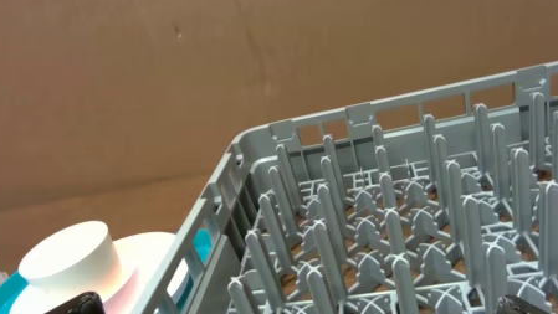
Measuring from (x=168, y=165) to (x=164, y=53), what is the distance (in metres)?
0.193

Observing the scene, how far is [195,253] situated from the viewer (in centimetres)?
33.0

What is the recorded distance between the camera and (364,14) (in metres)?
0.533

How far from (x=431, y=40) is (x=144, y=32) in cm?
40.8

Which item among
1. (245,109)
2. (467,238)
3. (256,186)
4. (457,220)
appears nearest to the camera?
(467,238)

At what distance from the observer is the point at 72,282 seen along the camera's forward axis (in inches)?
13.29

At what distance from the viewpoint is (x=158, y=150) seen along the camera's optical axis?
69.5 centimetres

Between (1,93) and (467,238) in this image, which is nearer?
(467,238)

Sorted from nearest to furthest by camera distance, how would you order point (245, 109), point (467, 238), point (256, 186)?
1. point (467, 238)
2. point (256, 186)
3. point (245, 109)

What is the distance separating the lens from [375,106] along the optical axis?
45.9cm

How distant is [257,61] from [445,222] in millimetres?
350

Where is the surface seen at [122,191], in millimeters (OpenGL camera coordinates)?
(-278, -62, -729)

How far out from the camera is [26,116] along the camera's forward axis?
0.718m

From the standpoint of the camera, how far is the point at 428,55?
541 mm

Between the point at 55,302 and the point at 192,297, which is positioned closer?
the point at 192,297

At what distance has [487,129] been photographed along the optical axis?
413 millimetres

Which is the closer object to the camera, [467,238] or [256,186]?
[467,238]

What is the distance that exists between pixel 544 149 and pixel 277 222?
29.1 cm

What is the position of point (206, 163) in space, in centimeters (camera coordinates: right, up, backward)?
(-12.0, -1.1, -68.7)

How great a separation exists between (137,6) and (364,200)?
0.426 metres

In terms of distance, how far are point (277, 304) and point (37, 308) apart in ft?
0.709

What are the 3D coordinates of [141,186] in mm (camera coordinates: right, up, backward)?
(-244, -53, -727)

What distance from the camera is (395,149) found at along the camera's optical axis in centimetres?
46.8
